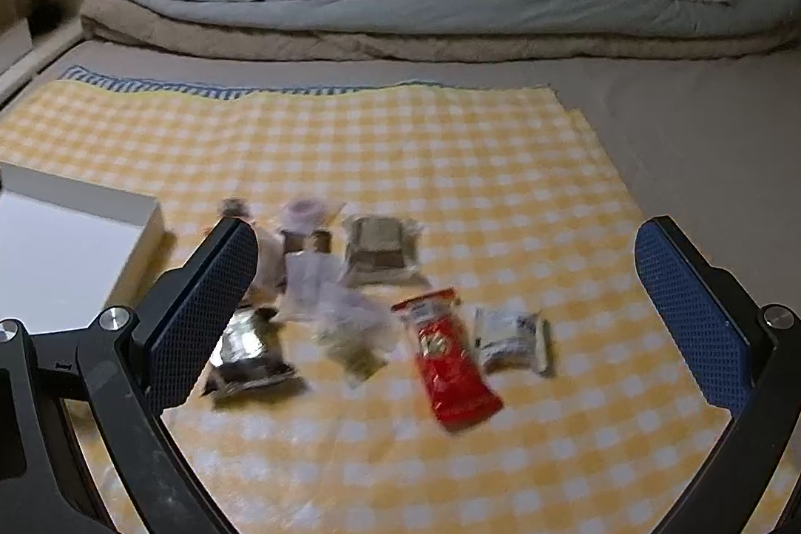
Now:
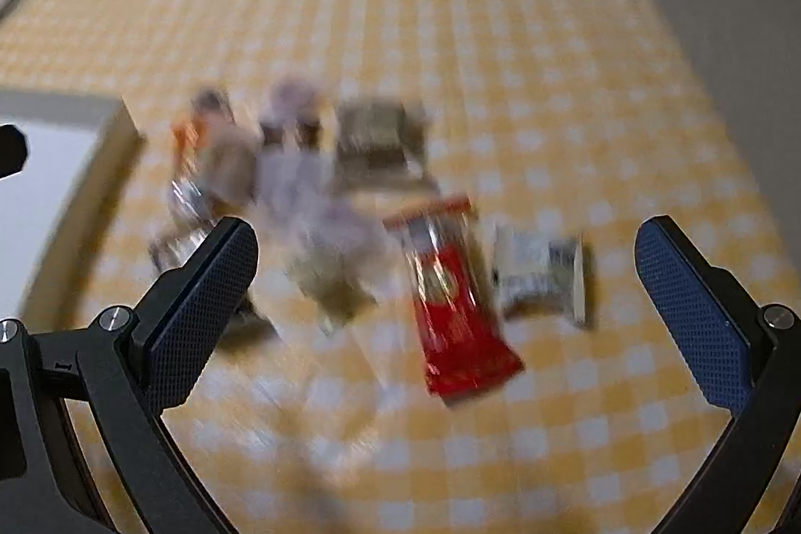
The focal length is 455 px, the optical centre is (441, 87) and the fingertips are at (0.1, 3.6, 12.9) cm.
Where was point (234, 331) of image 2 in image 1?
[272, 385]
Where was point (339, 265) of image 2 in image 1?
[359, 336]
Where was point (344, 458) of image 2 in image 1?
[372, 476]
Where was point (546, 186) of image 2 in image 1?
[511, 280]
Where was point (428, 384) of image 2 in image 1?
[434, 417]
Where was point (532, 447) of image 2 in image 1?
[516, 460]
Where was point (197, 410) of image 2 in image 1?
[239, 447]
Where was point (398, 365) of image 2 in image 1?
[408, 407]
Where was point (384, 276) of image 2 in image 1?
[393, 345]
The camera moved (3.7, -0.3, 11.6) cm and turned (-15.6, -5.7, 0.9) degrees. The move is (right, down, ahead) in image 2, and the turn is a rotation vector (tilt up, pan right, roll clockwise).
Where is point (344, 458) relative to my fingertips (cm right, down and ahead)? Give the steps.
Same point in image 1: (372, 476)
Lens distortion: too large to triangulate
Depth by eye ≈ 19.3 cm
Right of the camera ≈ -5.6 cm
Down from the camera ≈ 21.4 cm
Offset = (right, down, depth) - fingertips = (-5.6, 21.4, 19.3) - (0.1, 3.6, 12.9) = (-5.7, 17.8, 6.4) cm
Between the fingers? no
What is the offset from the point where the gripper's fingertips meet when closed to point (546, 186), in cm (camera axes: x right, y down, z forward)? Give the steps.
Same point in image 1: (511, 280)
Lens distortion: too large to triangulate
Depth by eye ≈ 34.3 cm
Right of the camera ≈ 8.2 cm
Down from the camera ≈ 7.8 cm
Offset = (right, down, depth) - fingertips = (8.2, 7.8, 34.3) - (0.1, 3.6, 12.9) = (8.1, 4.2, 21.4) cm
Between the fingers? no
